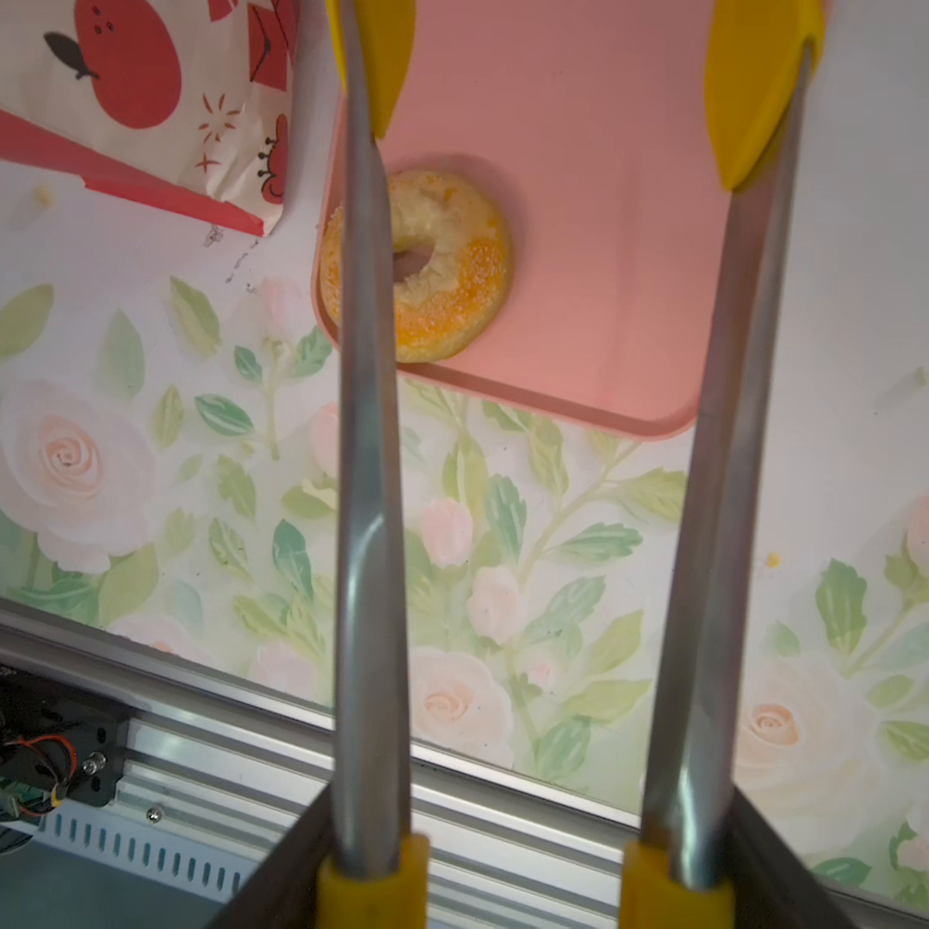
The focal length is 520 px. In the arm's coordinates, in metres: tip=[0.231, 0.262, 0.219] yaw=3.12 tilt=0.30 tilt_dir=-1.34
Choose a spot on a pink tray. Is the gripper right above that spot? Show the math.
Pink tray: pixel (553, 104)
Spot straight below the gripper: (560, 516)
Error right in the image ≈ -0.006 m
Error up in the image ≈ 0.195 m
Image right, in the arm's axes = (cos(yaw), sin(yaw)) = (cos(3.12), sin(3.12)) = (-1.000, 0.022)
Image up, in the arm's axes = (-sin(yaw), cos(yaw)) = (-0.022, -1.000)
Move = error right × image right + error up × image up = -0.006 × (-1.000, 0.022) + 0.195 × (-0.022, -1.000) = (0.002, -0.195) m
Target = tip + move = (0.231, 0.262) + (0.002, -0.195) = (0.233, 0.067) m
Distance to move = √(0.002² + (-0.195)²) = 0.195 m
Lined up (within 0.02 m)? 0.195 ≥ 0.02, so no
